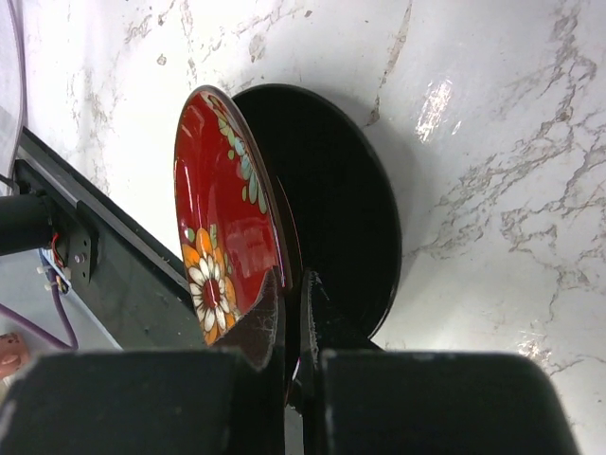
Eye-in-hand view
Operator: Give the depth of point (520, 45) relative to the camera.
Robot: 0.135 metres.
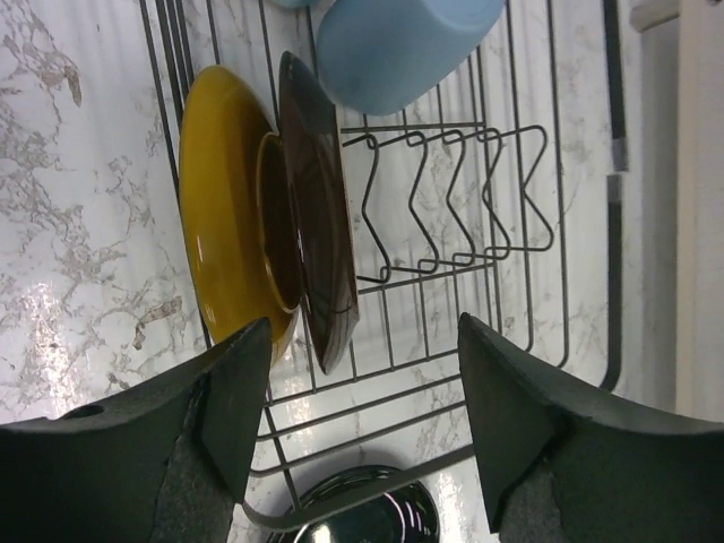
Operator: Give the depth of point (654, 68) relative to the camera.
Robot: 0.451 metres.
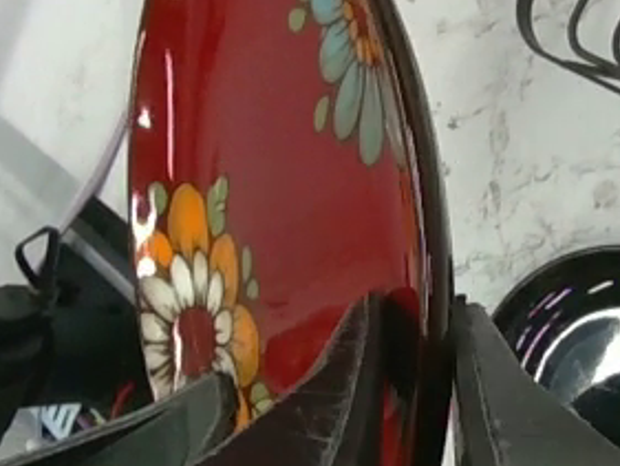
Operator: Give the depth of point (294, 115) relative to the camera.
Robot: 0.180 metres.
